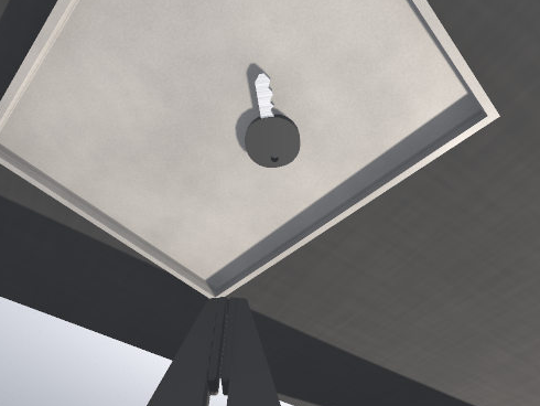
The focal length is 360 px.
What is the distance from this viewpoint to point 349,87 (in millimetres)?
150

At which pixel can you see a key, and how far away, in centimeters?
[270, 131], 15.9 centimeters

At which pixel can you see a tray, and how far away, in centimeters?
[186, 104], 15.7 centimeters

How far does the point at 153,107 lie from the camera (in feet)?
0.520

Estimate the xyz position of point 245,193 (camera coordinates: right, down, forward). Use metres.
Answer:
(-0.013, -0.005, 0.184)

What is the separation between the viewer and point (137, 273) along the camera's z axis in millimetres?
227

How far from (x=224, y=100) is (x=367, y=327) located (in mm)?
183

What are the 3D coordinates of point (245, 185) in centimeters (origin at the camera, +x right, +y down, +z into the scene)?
(-1.3, -0.9, 18.1)

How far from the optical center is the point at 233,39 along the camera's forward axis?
0.141m

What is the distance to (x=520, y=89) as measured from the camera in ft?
0.495

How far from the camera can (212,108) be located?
0.158 m

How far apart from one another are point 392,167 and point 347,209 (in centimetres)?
2.9

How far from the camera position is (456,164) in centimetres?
17.2

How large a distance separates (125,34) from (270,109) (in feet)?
0.211

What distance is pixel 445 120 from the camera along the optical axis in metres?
0.157

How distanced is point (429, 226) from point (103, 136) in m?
0.173

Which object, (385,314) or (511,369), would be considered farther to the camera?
(511,369)

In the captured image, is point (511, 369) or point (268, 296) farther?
point (511, 369)
